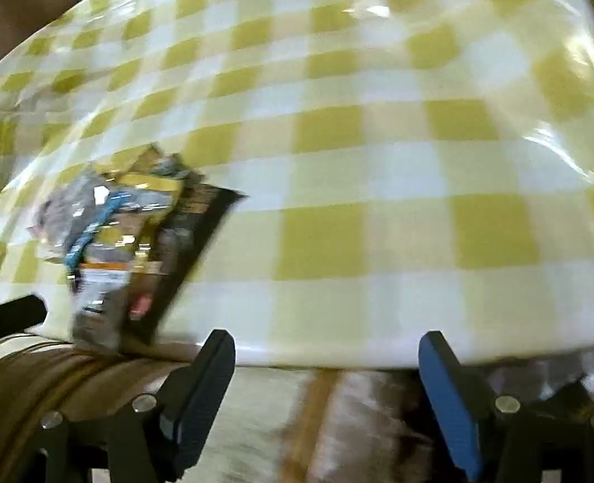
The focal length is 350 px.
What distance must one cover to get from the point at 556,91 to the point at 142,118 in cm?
43.5

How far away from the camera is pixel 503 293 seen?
0.564 ft

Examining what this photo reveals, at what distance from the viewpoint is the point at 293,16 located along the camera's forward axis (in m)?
0.397

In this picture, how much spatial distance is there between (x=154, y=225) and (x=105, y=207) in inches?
2.27

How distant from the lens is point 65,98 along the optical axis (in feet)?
1.462

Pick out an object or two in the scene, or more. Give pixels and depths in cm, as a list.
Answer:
- beige striped cushion [300,460]: 12.7 cm

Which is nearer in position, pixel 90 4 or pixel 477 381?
pixel 477 381

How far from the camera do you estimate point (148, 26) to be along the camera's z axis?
470mm

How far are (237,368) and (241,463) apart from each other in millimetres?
73

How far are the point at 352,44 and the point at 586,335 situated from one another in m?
0.364

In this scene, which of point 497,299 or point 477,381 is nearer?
point 477,381

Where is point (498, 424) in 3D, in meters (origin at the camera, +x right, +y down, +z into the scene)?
(0.046, 0.043, 0.062)

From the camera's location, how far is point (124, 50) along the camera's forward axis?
1.568 ft

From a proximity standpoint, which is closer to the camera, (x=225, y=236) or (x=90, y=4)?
(x=225, y=236)

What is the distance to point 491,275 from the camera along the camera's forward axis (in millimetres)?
179

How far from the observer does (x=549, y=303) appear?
16.0 cm

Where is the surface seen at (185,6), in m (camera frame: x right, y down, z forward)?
(-0.189, -0.380, 0.448)

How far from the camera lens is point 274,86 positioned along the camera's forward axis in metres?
0.336
